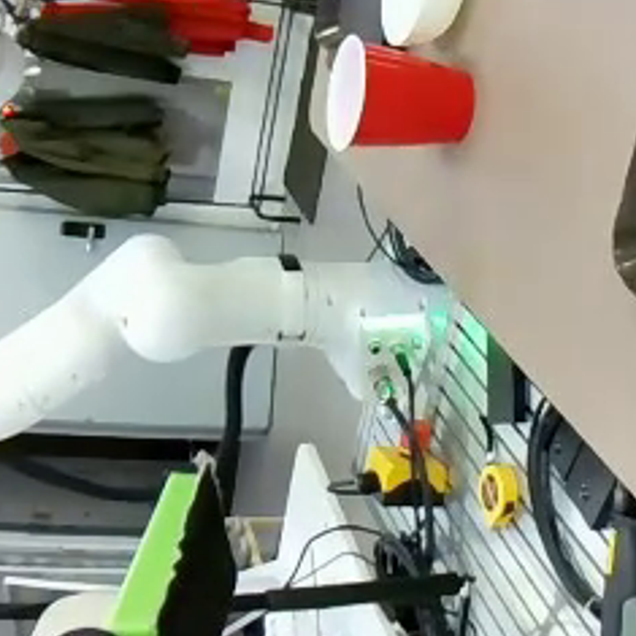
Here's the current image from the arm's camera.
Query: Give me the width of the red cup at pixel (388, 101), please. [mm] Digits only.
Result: 77
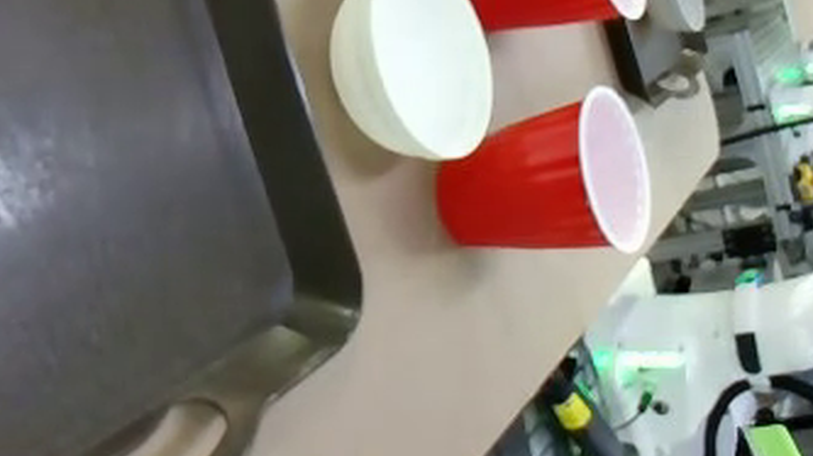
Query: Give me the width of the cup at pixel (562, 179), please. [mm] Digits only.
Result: 77
